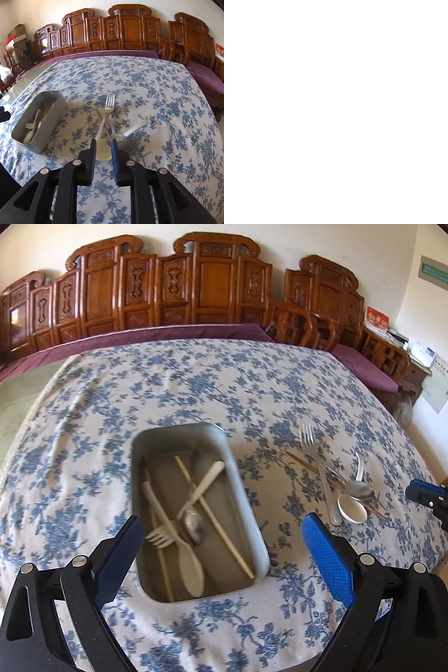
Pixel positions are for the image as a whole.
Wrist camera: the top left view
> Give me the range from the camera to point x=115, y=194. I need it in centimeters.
15.9 cm
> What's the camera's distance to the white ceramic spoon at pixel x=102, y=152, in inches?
8.0 in
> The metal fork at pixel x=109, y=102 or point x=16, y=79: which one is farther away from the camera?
point x=16, y=79
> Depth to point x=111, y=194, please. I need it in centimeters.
15.9 cm
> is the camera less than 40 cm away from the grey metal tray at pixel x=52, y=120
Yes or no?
yes
